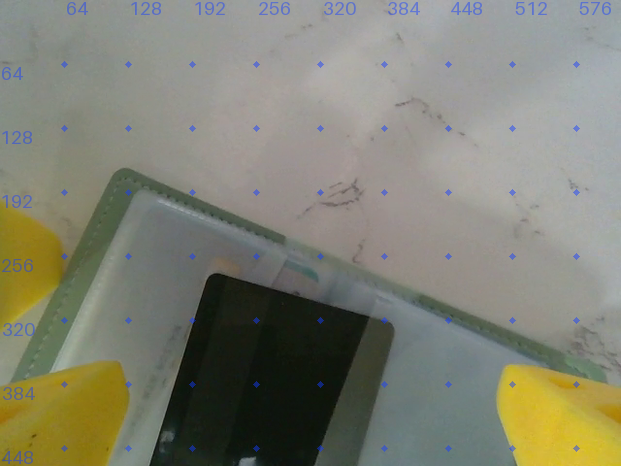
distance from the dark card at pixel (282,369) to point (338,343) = 1.8 cm
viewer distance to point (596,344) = 11.4 cm
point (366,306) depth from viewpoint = 11.8 cm
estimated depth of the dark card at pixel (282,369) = 11.1 cm
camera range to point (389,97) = 12.5 cm
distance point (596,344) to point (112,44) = 18.4 cm
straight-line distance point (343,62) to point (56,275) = 11.4 cm
